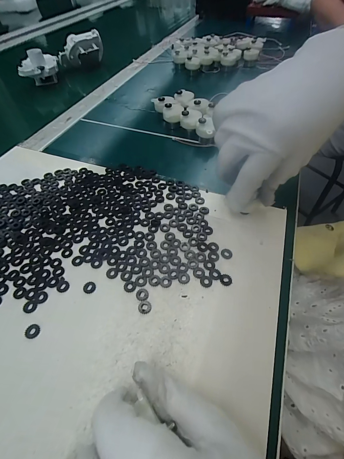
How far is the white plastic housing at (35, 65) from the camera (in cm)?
45.8
